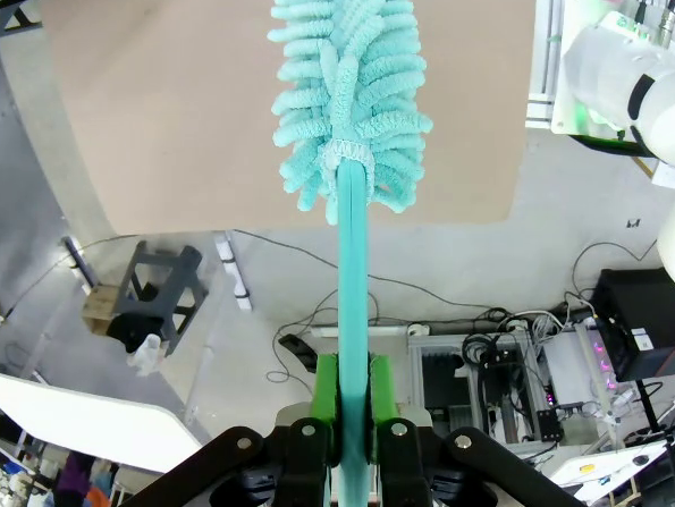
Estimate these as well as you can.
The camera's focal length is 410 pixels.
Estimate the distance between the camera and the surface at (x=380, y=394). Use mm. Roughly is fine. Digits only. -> 122
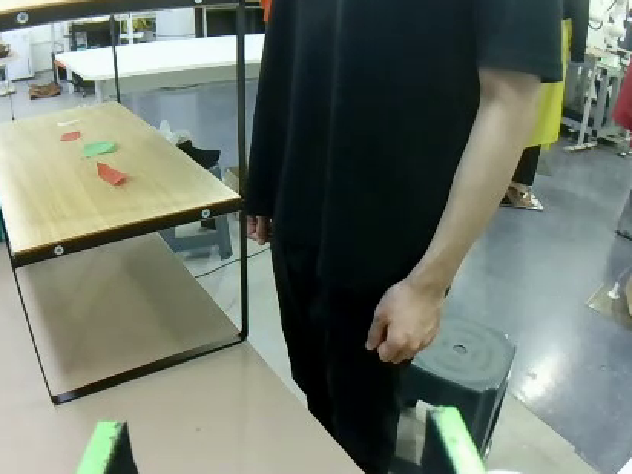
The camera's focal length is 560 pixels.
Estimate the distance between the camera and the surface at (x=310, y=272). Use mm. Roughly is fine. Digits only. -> 791
